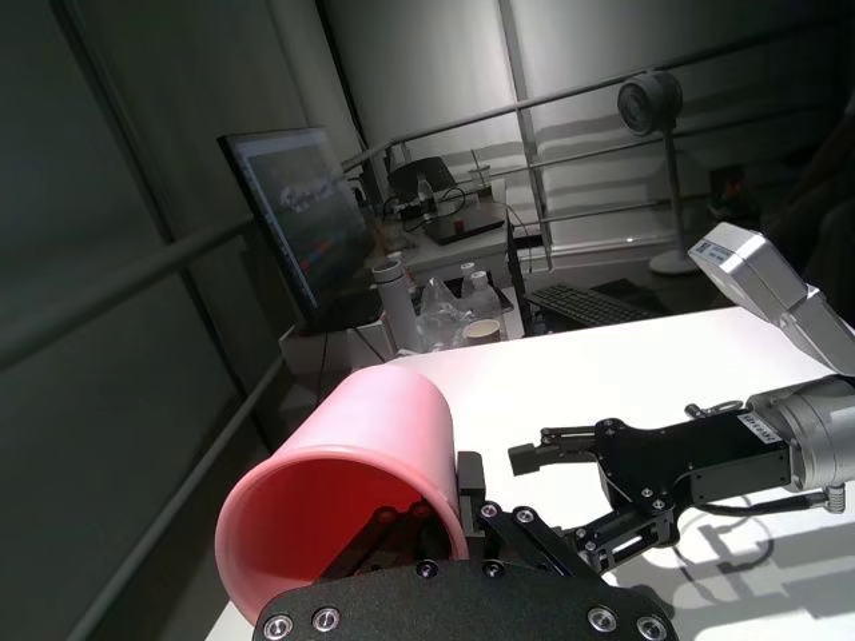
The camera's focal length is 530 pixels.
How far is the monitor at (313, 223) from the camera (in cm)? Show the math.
True size ~ 36.5 cm
Edge pixels: (269, 133), (344, 286)
Apparent size = sqrt((344 - 269)**2 + (286 - 133)**2) = 170 px
Distance = focal length * true size / apparent size = 530 * 36.5 / 170 = 113.8 cm
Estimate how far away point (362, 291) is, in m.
1.432
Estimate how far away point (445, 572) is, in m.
0.110
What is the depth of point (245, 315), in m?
1.481
